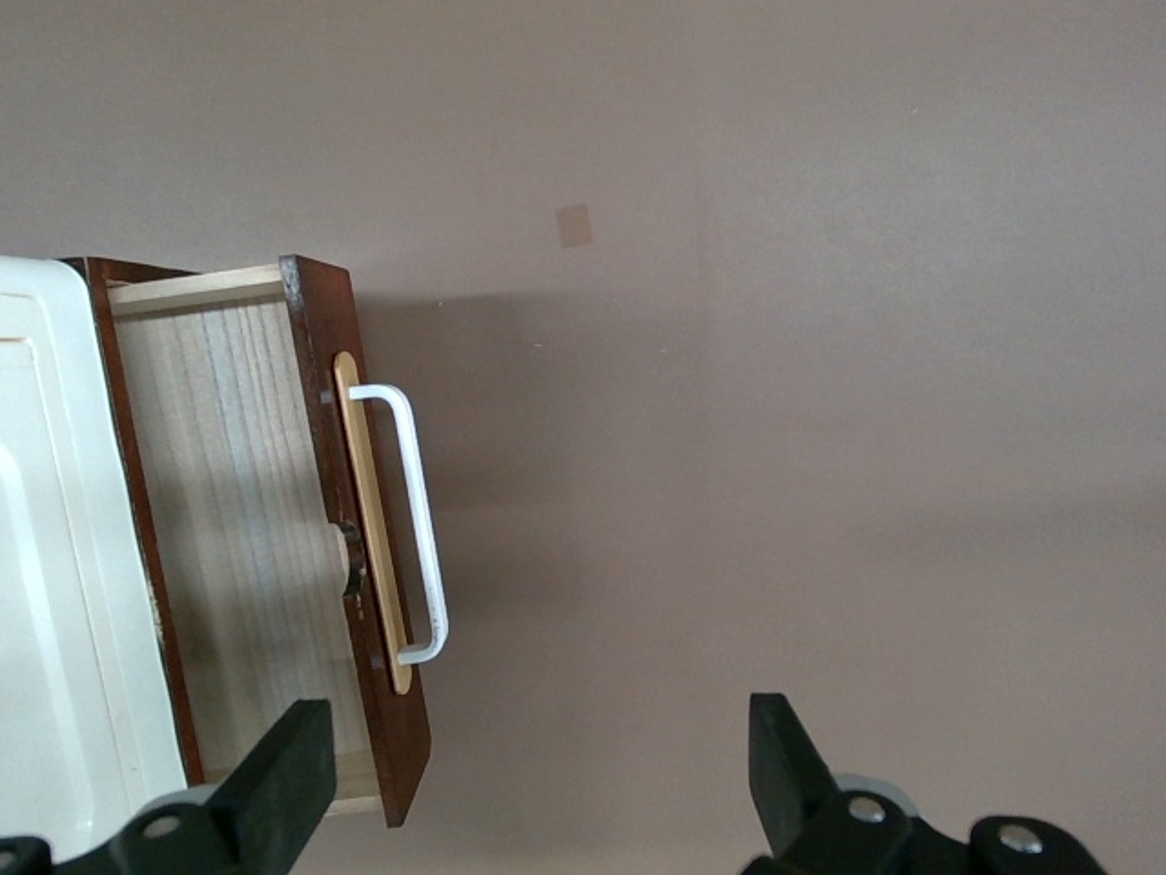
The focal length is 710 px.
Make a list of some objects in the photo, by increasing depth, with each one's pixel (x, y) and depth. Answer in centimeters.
1. white plastic tray: [88, 739]; 32.5 cm
2. brown wooden drawer cabinet: [254, 476]; 42.0 cm

